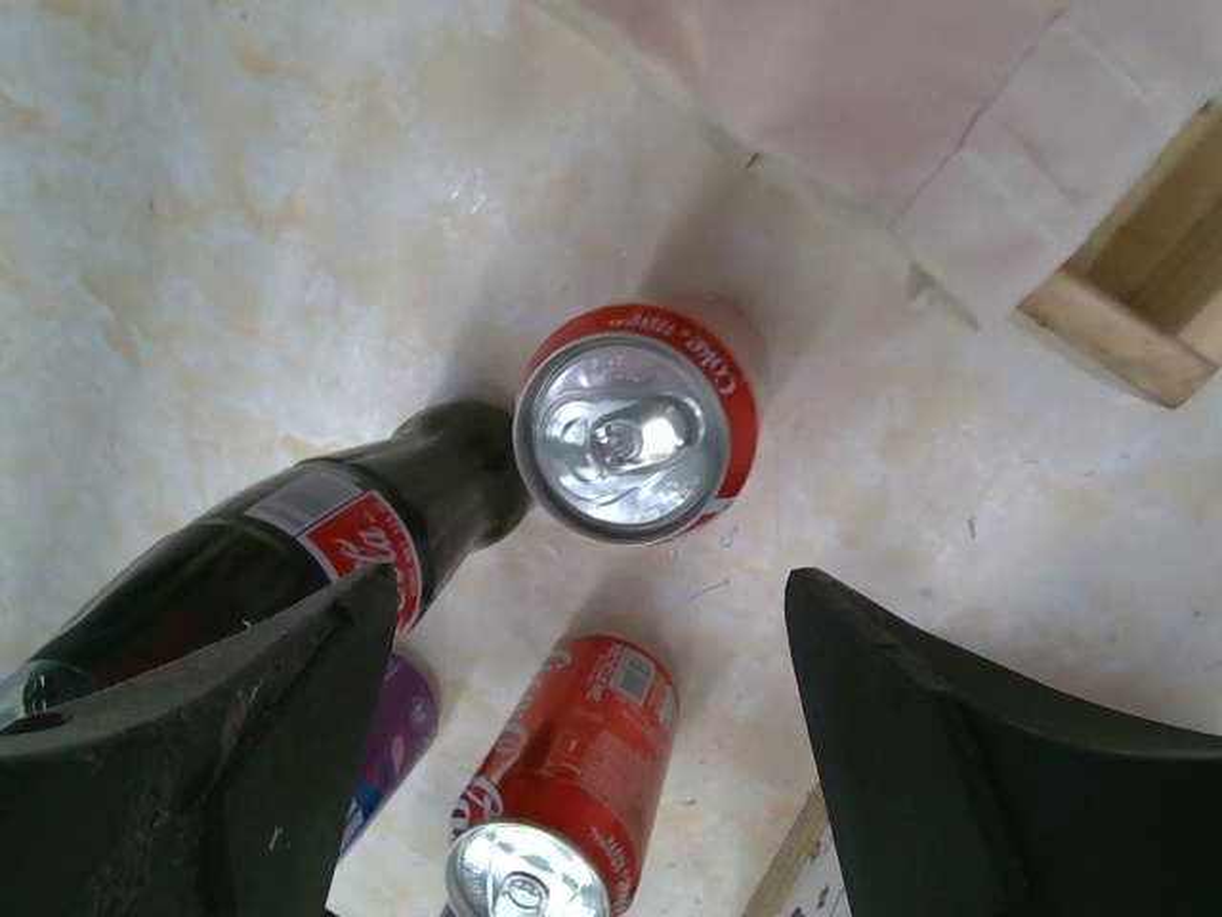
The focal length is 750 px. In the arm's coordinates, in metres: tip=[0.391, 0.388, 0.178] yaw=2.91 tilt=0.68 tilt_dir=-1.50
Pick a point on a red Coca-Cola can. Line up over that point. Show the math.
Red Coca-Cola can: at (558, 810)
Going straight down, the gripper lands at: (633, 509)
Offset right in the image ≈ -0.024 m
Offset up in the image ≈ -0.101 m
Image right, in the arm's axes = (cos(yaw), sin(yaw)) = (cos(2.91), sin(2.91)) = (-0.973, 0.230)
Image up, in the arm's axes = (-sin(yaw), cos(yaw)) = (-0.230, -0.973)
Move = offset right * image right + offset up * image up = -0.024 * (-0.973, 0.230) + (-0.101) * (-0.230, -0.973) = (0.047, 0.093) m
Target = tip + move = (0.391, 0.388) + (0.047, 0.093) = (0.438, 0.481) m
Distance to move = sqrt(0.047^2 + 0.093^2) = 0.104 m
Lined up to begin with (within 0.02 m)? 0.104 >= 0.02, so no
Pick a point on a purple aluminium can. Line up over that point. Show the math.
Purple aluminium can: at (405, 717)
Going straight down, the gripper lands at: (633, 509)
Offset right in the image ≈ -0.119 m
Offset up in the image ≈ -0.129 m
Image right, in the arm's axes = (cos(yaw), sin(yaw)) = (cos(2.91), sin(2.91)) = (-0.973, 0.230)
Image up, in the arm's axes = (-sin(yaw), cos(yaw)) = (-0.230, -0.973)
Move = offset right * image right + offset up * image up = -0.119 * (-0.973, 0.230) + (-0.129) * (-0.230, -0.973) = (0.145, 0.098) m
Target = tip + move = (0.391, 0.388) + (0.145, 0.098) = (0.536, 0.486) m
Distance to move = sqrt(0.145^2 + 0.098^2) = 0.175 m
Lined up to begin with (within 0.02 m)? 0.175 >= 0.02, so no
